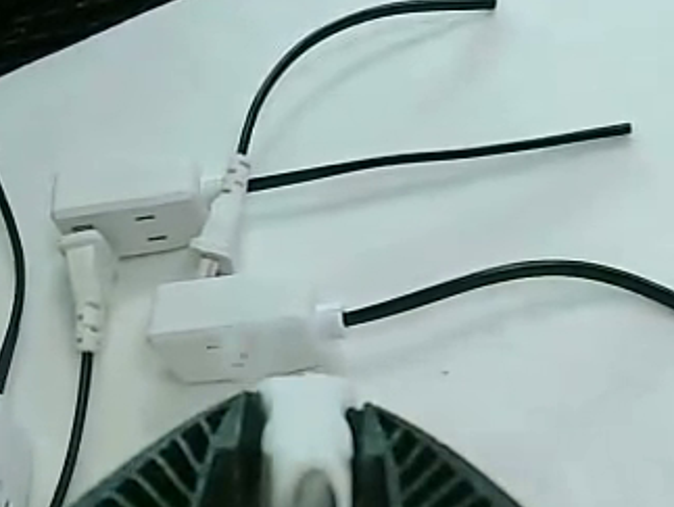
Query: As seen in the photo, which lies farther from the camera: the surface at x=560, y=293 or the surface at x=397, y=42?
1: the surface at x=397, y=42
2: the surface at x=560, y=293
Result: 1: the surface at x=397, y=42
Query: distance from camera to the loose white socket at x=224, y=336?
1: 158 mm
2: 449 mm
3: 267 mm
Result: 3: 267 mm
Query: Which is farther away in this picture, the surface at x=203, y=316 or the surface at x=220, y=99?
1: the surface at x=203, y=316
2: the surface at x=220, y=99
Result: 2: the surface at x=220, y=99
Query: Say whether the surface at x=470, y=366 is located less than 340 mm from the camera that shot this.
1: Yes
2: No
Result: 1: Yes
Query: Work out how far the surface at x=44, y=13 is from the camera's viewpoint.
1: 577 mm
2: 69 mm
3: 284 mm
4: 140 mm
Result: 1: 577 mm
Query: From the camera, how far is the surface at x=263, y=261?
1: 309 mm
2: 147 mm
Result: 1: 309 mm
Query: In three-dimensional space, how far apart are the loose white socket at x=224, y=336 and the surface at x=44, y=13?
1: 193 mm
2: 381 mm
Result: 2: 381 mm
